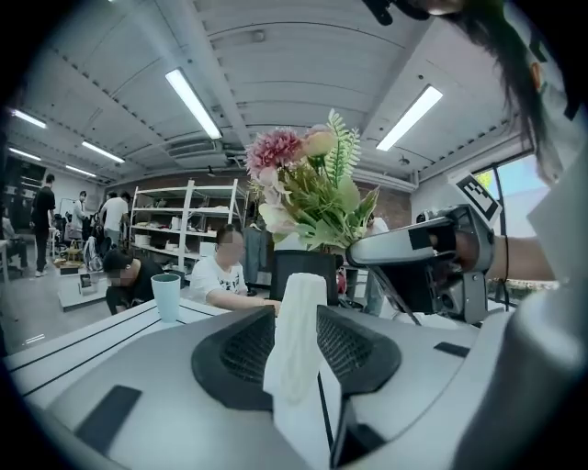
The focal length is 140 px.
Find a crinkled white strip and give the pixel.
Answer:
(296, 345)

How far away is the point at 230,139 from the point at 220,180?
91.4cm

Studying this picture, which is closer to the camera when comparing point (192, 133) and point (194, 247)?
point (192, 133)

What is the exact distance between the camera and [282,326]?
14.8 centimetres

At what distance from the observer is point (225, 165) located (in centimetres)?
267.5

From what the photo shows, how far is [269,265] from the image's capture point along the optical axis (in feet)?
8.758

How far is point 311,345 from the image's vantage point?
0.424 ft

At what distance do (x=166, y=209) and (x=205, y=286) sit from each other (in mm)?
2630

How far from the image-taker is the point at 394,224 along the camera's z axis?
2.835 metres

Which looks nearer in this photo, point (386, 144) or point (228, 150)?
point (386, 144)

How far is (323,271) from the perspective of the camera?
3.151 feet

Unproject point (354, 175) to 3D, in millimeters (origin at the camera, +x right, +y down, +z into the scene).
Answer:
(1182, -1221, 2576)

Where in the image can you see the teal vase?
(166, 296)

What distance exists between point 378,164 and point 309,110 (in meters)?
1.915

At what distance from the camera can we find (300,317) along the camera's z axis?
142 millimetres

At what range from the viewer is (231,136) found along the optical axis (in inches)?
83.76

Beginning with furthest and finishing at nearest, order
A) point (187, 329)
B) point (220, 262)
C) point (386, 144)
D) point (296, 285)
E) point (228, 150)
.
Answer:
point (228, 150) > point (386, 144) > point (220, 262) > point (296, 285) > point (187, 329)

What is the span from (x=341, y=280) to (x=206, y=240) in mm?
2624

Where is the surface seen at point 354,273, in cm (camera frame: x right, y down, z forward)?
(111.9, 71.5, 251.2)
